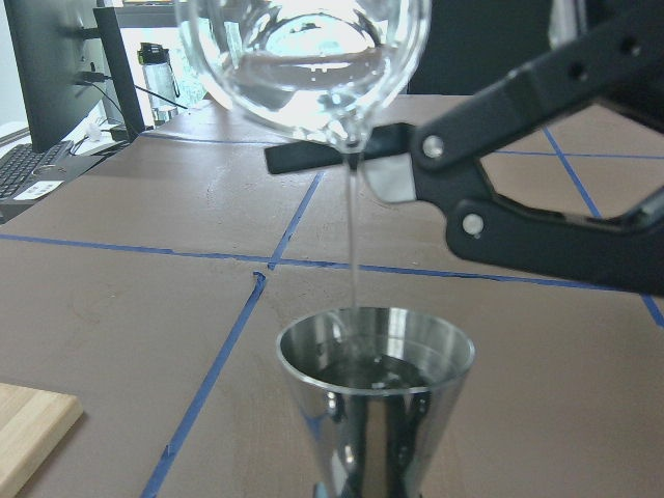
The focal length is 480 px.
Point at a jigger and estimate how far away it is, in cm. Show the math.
Position in the image: (363, 422)
Edge pixels: (296, 402), (453, 402)
Span in the image = 453 - 296 = 157 px
True span ≈ 5.9 cm
Distance from the camera = focal length × true span / span in the image = 480 × 5.9 / 157 = 18.0 cm
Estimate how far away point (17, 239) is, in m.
0.632
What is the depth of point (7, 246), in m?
0.617
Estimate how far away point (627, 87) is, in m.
0.111
